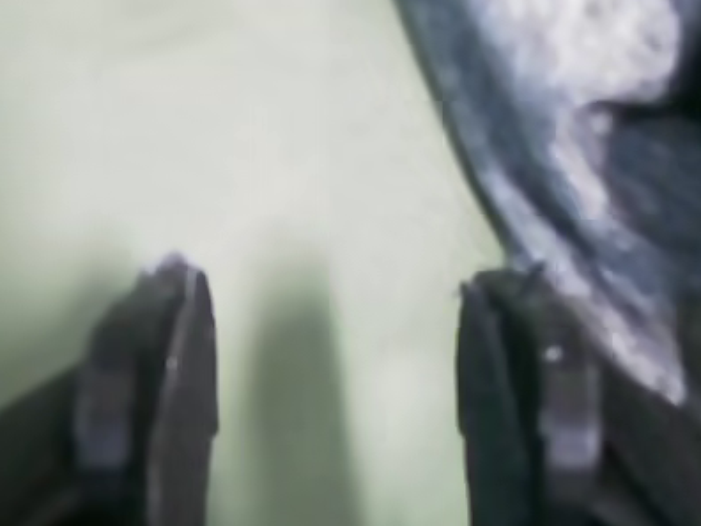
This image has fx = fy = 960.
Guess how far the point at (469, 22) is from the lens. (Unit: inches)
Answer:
5.7 inches, roughly.
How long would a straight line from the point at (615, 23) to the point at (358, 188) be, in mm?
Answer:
It's about 47 millimetres.
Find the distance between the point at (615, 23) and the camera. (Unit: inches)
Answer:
I'd say 5.5 inches.
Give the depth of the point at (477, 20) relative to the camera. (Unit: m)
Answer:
The depth is 0.143 metres.
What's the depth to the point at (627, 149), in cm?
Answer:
It's 15.3 centimetres away.
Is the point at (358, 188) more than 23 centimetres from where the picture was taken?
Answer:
Nope
